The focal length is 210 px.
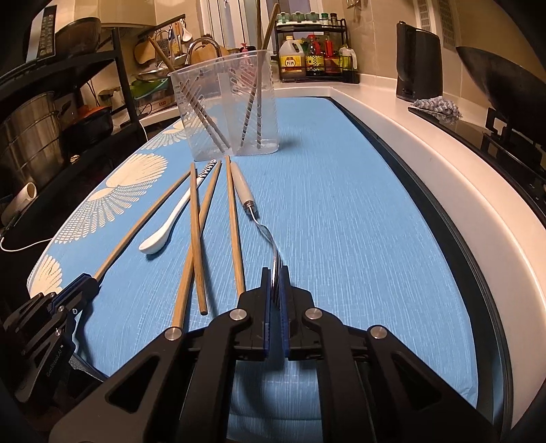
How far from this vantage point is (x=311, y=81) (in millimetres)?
870

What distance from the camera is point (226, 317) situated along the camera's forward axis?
76 mm

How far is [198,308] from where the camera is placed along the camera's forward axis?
0.123 metres

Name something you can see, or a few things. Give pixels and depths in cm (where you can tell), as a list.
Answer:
- rag [437,104]
- white spoon [154,244]: 15.7 cm
- holder [225,109]: 26.3 cm
- fork [243,191]: 21.2 cm

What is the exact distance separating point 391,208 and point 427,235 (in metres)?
0.045

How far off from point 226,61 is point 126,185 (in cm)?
25.6

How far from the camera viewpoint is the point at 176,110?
2.300 ft

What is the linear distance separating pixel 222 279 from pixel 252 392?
7.9cm

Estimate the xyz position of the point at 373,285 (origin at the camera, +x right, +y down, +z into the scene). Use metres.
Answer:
(0.067, 0.042, 0.122)

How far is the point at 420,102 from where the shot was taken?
0.343 m

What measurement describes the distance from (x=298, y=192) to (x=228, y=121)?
0.162 m

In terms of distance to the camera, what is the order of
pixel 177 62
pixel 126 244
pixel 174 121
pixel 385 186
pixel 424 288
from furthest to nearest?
pixel 177 62 → pixel 174 121 → pixel 385 186 → pixel 126 244 → pixel 424 288

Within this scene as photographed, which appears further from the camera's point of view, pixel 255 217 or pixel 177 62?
pixel 177 62

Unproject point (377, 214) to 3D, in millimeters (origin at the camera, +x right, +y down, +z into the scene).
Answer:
(94, -8, 172)

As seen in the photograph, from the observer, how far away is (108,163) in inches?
25.72

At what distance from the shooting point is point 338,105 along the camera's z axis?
0.564 metres

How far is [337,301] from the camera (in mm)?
119

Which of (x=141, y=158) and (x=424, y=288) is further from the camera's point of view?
(x=141, y=158)
